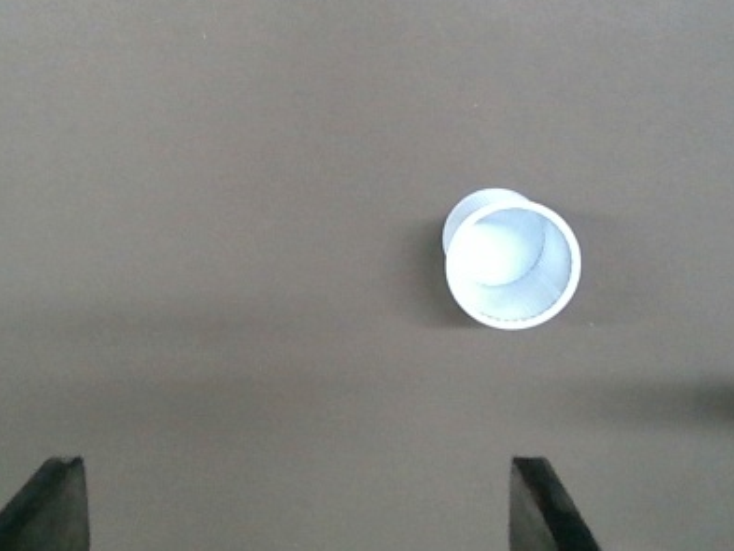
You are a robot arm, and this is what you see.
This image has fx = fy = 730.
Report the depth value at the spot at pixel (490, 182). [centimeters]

~57.7 centimeters

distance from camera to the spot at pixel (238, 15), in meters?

~0.549 meters

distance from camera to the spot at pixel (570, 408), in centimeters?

~62.3 centimeters

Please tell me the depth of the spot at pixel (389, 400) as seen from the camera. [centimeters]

~62.6 centimeters

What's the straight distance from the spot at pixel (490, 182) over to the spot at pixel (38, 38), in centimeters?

~38.1 centimeters

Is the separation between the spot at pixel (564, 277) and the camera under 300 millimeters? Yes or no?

no

